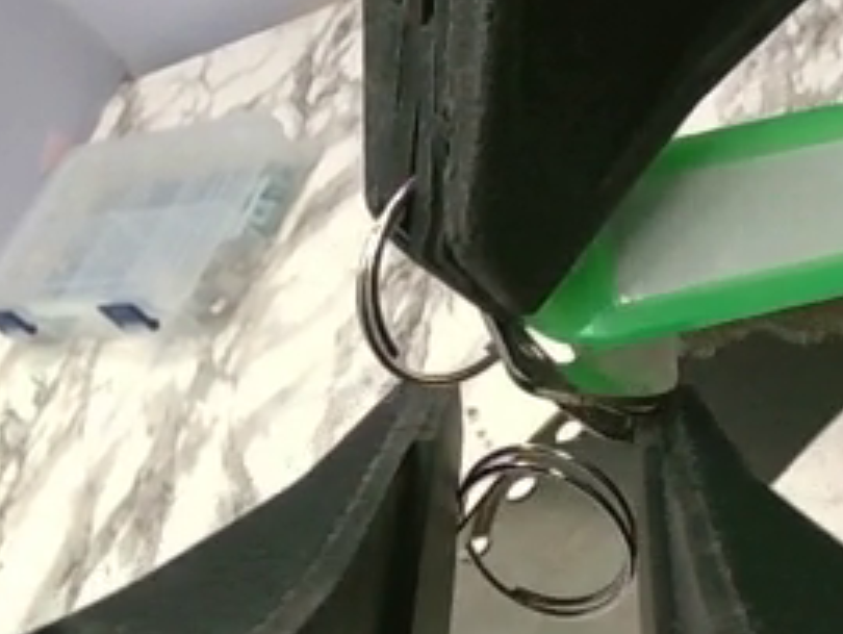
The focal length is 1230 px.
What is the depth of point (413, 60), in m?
0.112
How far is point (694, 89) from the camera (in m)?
0.122
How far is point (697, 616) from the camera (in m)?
0.084
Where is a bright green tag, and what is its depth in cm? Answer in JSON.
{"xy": [819, 204], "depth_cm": 12.6}
